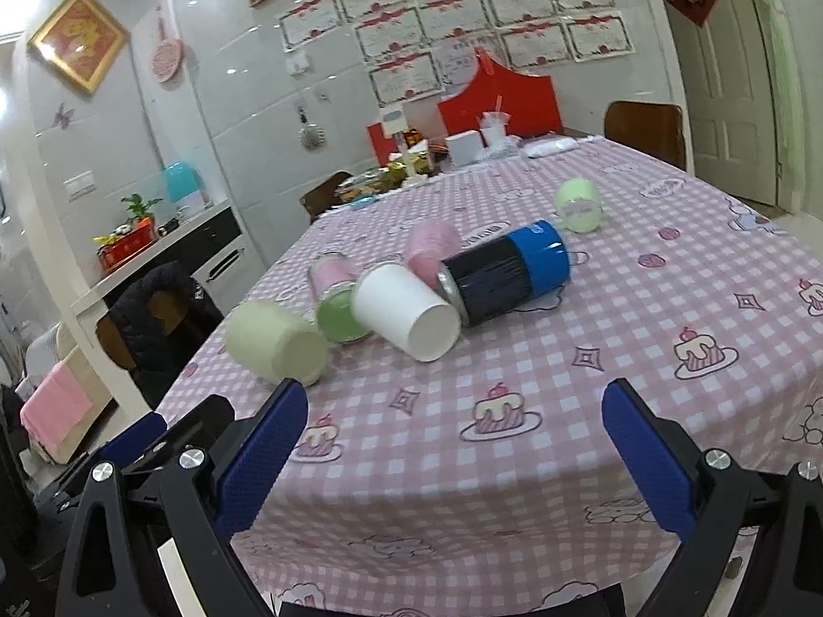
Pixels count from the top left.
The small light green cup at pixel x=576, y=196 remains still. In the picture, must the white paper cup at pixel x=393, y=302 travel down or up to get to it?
up
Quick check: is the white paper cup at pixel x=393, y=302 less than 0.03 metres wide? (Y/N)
N
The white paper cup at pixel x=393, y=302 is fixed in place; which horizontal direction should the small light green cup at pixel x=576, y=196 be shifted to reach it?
left
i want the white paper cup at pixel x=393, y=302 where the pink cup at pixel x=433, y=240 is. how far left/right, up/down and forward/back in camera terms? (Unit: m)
0.028 metres to the right, then 0.063 metres up, then 0.103 metres forward
